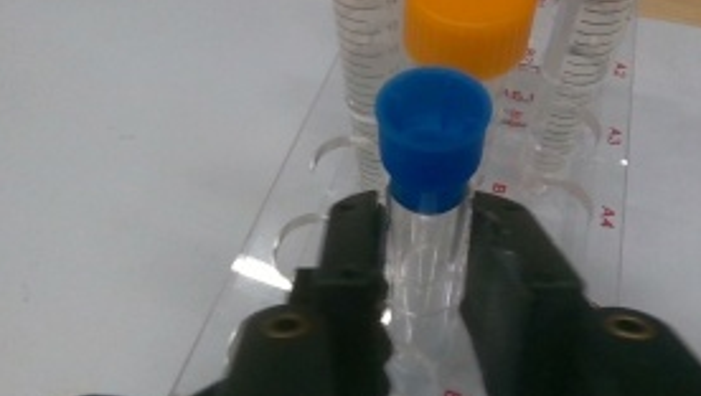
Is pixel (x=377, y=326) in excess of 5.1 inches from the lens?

no

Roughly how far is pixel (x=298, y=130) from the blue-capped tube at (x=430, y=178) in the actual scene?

6.6 inches

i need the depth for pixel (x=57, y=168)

9.3 inches

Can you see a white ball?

no

